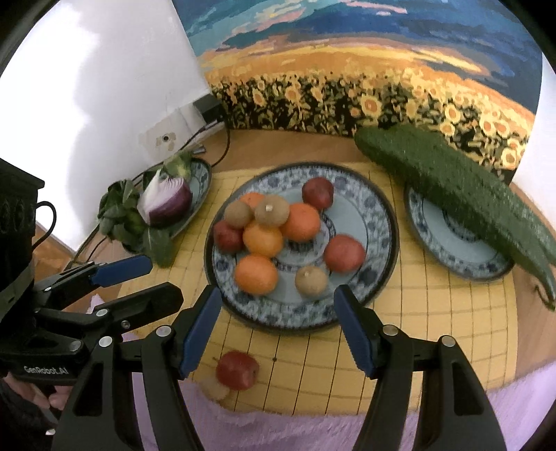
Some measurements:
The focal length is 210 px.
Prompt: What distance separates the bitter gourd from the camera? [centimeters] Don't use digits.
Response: fifteen centimetres

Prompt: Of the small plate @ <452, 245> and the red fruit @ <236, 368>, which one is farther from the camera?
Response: the small plate

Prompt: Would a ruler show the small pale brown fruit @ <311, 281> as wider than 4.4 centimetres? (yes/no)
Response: no

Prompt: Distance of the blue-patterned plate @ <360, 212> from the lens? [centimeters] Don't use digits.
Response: nineteen centimetres

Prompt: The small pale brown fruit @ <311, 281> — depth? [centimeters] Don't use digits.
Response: fifteen centimetres

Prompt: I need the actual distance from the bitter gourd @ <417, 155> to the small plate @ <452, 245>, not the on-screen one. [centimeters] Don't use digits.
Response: nine centimetres

